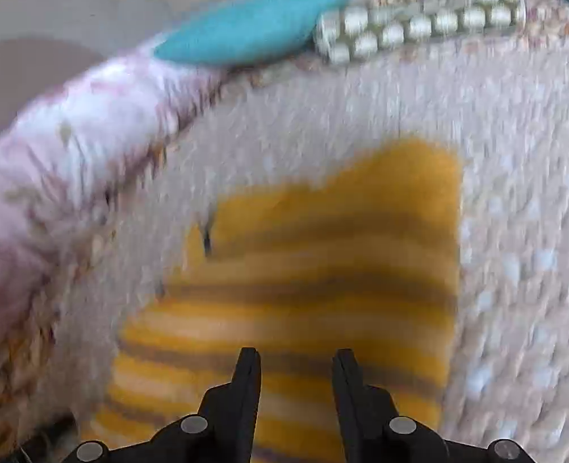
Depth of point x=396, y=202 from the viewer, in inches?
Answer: Roughly 8.3 inches.
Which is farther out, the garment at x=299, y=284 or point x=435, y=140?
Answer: Point x=435, y=140, I'd say.
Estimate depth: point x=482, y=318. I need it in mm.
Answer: Estimated at 182 millimeters.
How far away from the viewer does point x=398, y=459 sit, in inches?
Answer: It's about 2.6 inches away.
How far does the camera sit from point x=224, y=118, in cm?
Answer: About 62.3 centimeters from the camera.
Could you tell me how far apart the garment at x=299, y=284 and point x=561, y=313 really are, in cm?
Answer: My estimate is 16.4 centimeters.
